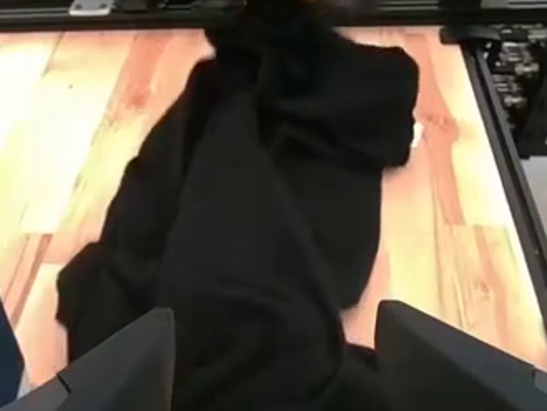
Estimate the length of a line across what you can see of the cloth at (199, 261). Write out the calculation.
True span ≈ 22.3 cm
Endpoints: (73, 260), (373, 264)
Span in the image = √((373 − 73)² + (264 − 260)²) = 300 px
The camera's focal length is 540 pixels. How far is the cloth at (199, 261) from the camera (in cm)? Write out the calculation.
Depth = focal length × true span / span in the image = 540 × 22.3 / 300 = 40.1 cm
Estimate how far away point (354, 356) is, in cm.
32.2
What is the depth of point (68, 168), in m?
0.497
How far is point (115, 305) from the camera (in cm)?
36.9
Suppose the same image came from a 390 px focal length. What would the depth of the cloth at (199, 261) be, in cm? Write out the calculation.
Depth = focal length × true span / span in the image = 390 × 22.3 / 300 = 29.0 cm
